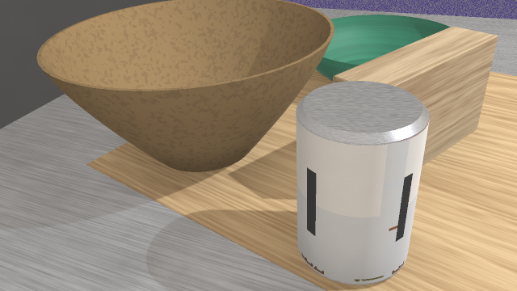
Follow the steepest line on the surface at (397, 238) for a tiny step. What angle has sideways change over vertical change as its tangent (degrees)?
0

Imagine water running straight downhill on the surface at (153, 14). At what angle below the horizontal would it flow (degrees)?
67

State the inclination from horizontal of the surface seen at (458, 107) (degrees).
90

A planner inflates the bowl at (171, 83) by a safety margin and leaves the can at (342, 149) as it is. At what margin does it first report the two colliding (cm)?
3.0

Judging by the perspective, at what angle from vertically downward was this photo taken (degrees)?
59

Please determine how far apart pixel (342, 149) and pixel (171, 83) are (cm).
28.8

